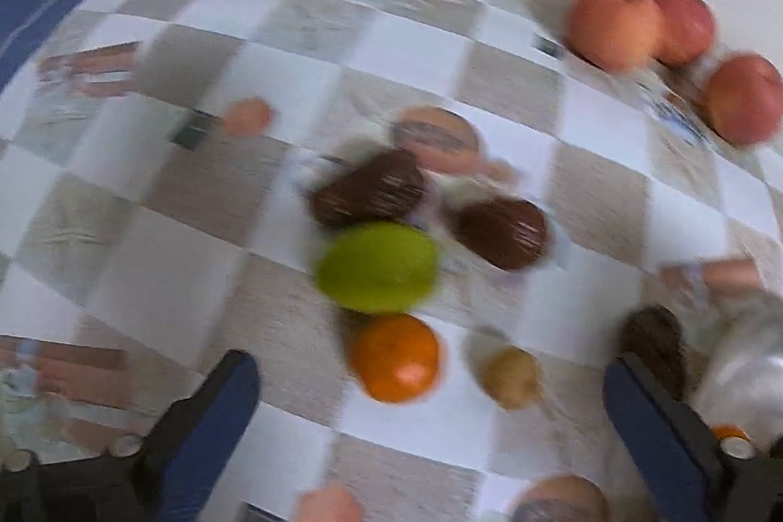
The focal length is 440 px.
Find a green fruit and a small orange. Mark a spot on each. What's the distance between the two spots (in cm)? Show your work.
Green fruit: at (377, 265), depth ≈ 16.8 cm
Small orange: at (393, 355), depth ≈ 15.7 cm
Offset in the image plane ≈ 3.3 cm
Depth offset = 16.8 - 15.7 = 1.1 cm
Total distance = √(offset in the image plane² + depth offset²) = √(3.3² + 1.1²) = 3.5 cm
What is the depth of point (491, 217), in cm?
19.2
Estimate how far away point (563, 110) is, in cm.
26.0
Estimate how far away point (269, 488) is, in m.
0.149
